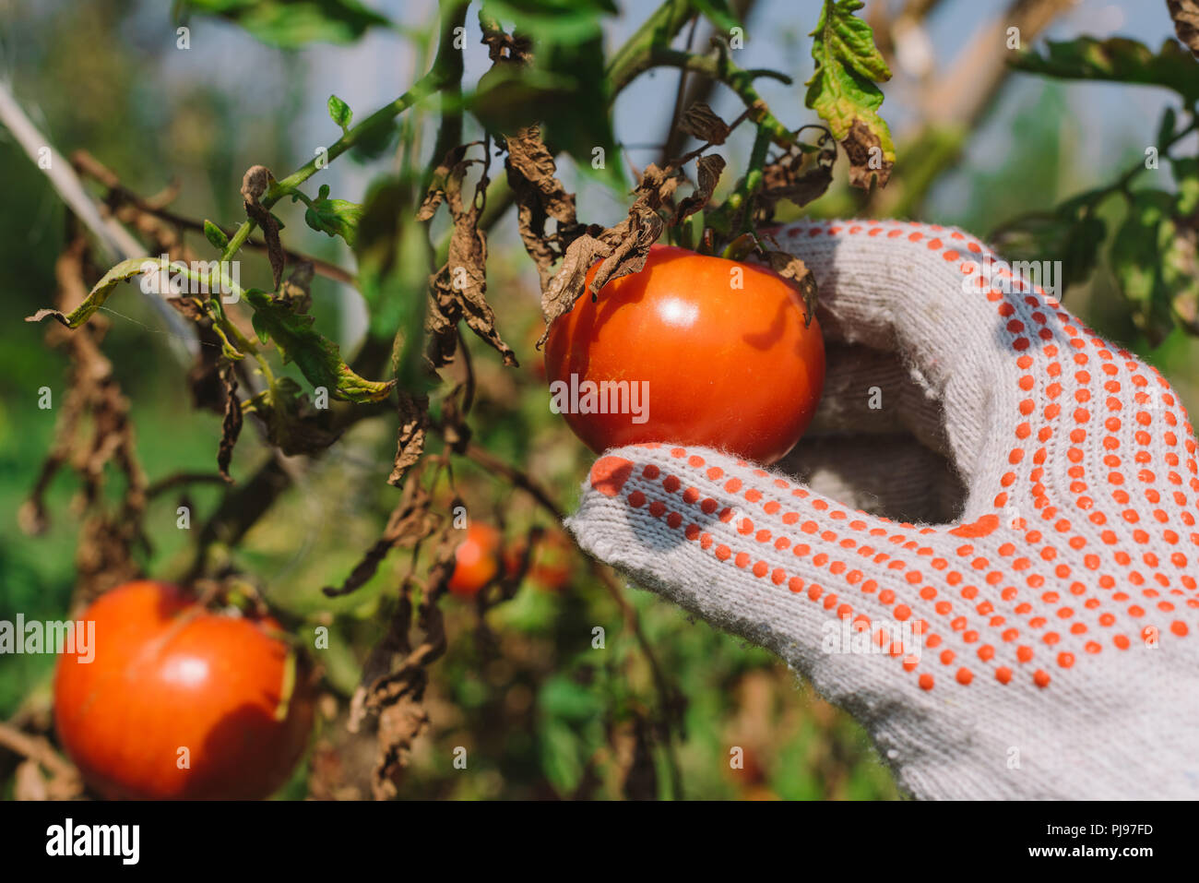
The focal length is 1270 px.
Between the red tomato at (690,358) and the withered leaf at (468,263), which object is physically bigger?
red tomato
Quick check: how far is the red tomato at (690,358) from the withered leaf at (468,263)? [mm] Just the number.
58
